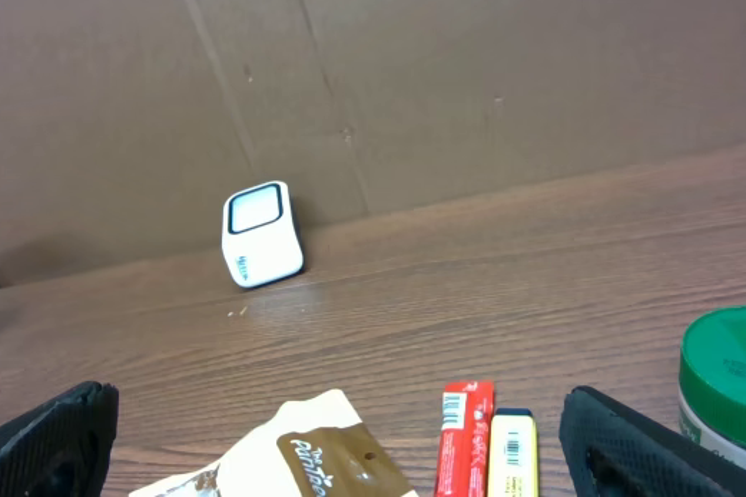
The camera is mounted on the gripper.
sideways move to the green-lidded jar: Right 0.16 metres
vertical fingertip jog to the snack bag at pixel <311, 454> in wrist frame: Down 0.17 metres
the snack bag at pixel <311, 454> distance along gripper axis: 0.13 metres
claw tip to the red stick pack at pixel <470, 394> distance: 0.24 metres
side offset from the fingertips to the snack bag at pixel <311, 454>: Left 0.02 metres
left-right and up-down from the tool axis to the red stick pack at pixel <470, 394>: Right 0.08 metres, then down 0.15 metres
